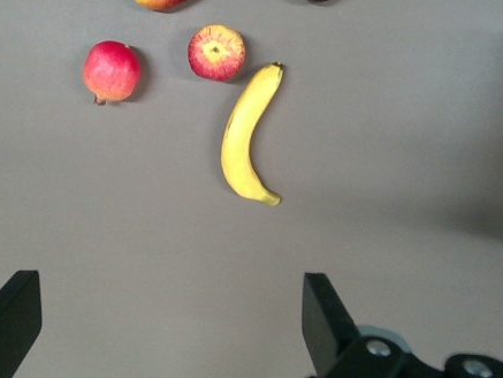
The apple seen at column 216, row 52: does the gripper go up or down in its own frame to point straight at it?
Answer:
To aim directly at the apple seen at column 216, row 52, the end effector must shift, in its own frame, up.
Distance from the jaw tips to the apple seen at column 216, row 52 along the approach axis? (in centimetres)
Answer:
The approach depth from the fingertips to the apple seen at column 216, row 52 is about 40.3 centimetres.
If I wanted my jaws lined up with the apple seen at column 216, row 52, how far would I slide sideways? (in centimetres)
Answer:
The sideways correction needed to align the end effector with the apple seen at column 216, row 52 is 3.1 centimetres to the right.
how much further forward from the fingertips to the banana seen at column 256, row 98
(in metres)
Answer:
The along-axis distance from the fingertips to the banana seen at column 256, row 98 works out to 0.424 metres.
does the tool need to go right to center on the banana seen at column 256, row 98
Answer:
yes
